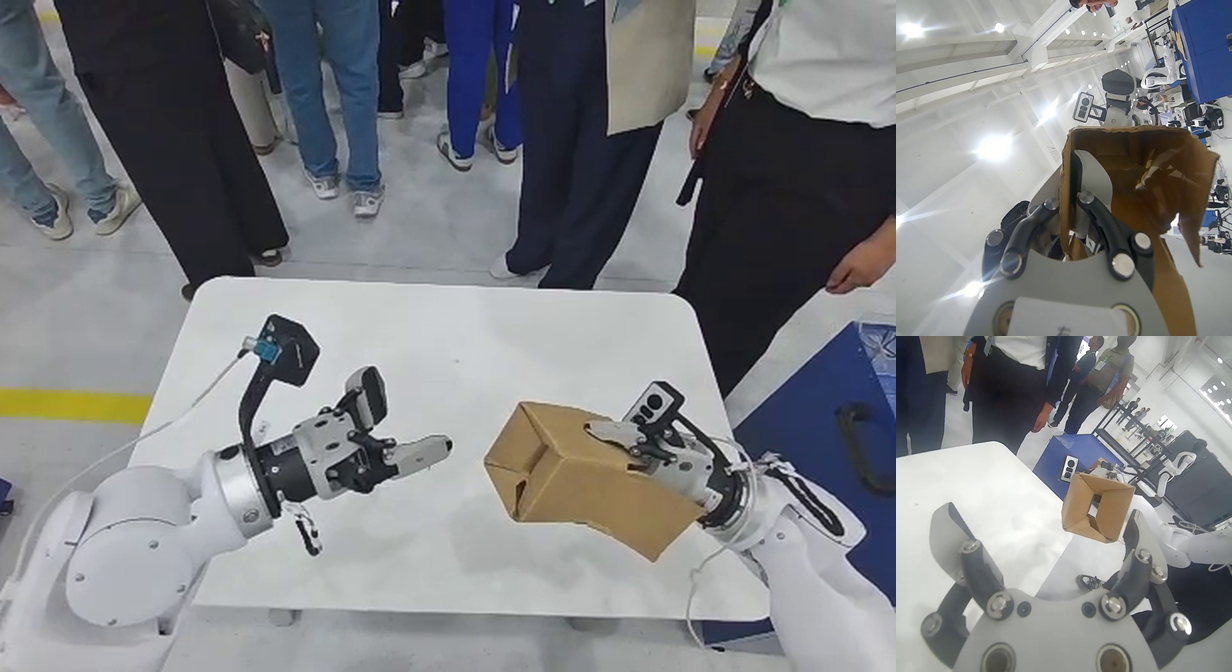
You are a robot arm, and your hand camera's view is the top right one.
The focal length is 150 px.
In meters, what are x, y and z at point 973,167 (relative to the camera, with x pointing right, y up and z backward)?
(-2.099, 0.013, -3.588)

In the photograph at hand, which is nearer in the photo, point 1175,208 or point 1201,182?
point 1201,182

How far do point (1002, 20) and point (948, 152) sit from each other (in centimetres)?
366.5

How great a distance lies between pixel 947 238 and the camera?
10.604 feet

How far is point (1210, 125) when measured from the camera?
3.283 m

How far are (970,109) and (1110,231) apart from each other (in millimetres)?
4507

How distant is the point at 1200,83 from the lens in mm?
877

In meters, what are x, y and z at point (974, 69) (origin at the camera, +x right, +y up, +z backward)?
(-2.256, 2.537, -3.676)

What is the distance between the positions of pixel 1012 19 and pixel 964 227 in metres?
5.486

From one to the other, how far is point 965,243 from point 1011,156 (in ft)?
7.504

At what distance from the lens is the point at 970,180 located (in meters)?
3.562

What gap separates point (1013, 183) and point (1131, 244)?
4.218 meters

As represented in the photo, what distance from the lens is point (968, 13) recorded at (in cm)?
313.3

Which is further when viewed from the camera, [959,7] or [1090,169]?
[959,7]

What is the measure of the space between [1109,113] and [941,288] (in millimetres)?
4658

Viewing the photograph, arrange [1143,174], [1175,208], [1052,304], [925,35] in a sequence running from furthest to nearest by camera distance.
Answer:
[925,35] > [1143,174] > [1175,208] > [1052,304]

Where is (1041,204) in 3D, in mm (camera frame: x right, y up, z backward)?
(-12, -22, -97)

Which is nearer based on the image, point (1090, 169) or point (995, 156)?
point (1090, 169)

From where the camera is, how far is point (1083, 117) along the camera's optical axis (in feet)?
1.183

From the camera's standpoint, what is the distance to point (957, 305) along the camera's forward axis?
312.9cm

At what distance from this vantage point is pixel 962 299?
3190 mm

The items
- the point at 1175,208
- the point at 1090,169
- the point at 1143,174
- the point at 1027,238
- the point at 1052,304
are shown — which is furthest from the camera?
the point at 1143,174

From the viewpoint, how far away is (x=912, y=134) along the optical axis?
3009mm
